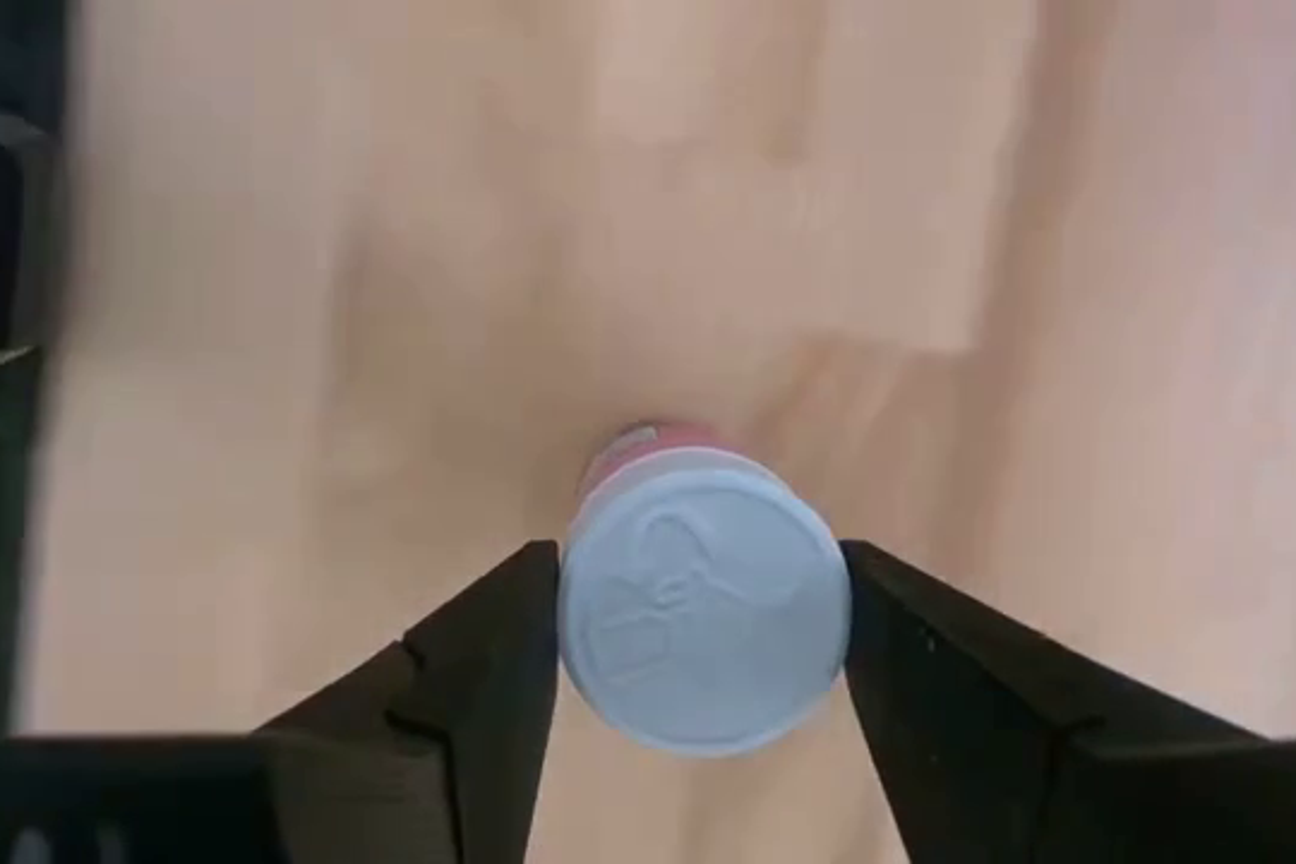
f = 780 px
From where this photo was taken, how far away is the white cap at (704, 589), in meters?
Approximately 0.091 m

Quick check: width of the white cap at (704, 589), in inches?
Approximately 1.3 in

